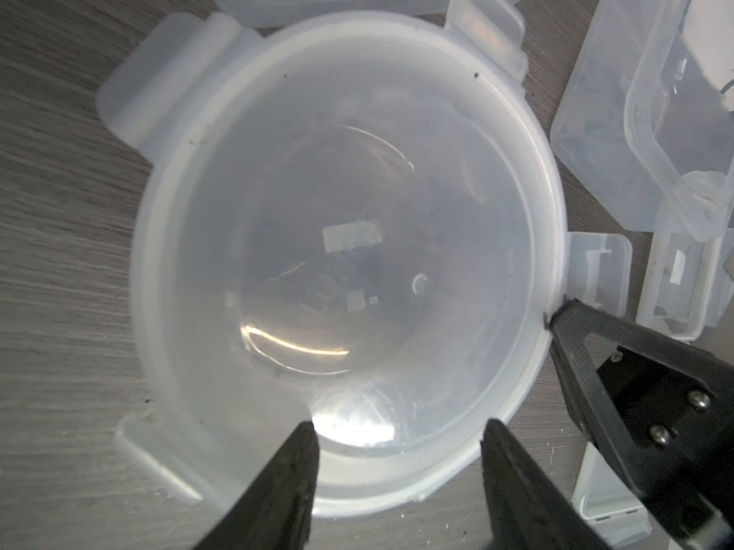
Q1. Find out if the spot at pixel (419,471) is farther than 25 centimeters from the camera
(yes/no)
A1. no

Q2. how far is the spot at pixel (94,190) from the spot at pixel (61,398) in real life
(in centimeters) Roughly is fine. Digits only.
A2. 8

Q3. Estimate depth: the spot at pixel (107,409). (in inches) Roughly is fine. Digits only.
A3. 6

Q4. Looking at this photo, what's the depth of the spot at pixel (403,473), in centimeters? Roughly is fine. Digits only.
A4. 13

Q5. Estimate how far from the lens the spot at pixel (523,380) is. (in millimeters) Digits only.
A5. 133

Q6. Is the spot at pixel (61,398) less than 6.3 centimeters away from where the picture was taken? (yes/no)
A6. no

